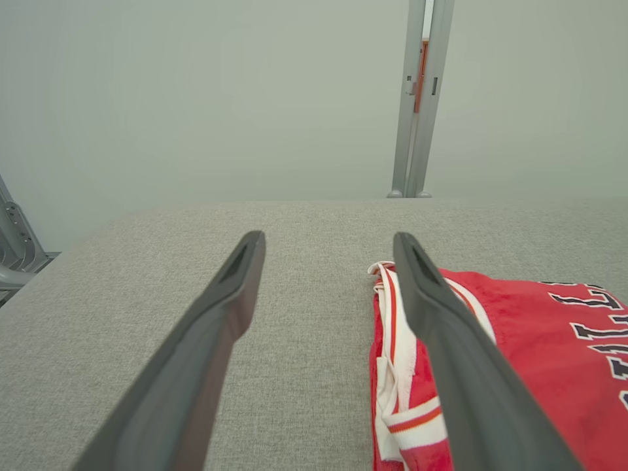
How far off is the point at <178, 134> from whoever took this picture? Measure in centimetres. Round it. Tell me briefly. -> The depth is 72 centimetres.
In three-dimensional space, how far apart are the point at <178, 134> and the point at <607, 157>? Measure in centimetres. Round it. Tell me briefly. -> Close to 101 centimetres.
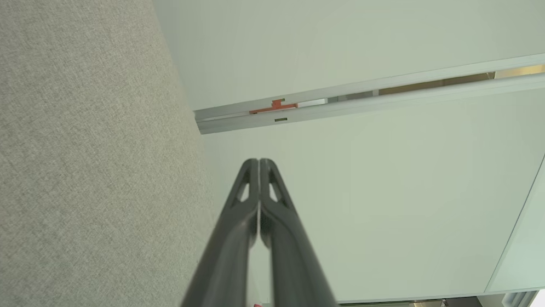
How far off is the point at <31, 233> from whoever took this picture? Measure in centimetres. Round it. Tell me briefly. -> The depth is 15 centimetres.
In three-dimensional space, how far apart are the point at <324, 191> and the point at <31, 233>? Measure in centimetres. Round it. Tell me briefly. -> Close to 81 centimetres.
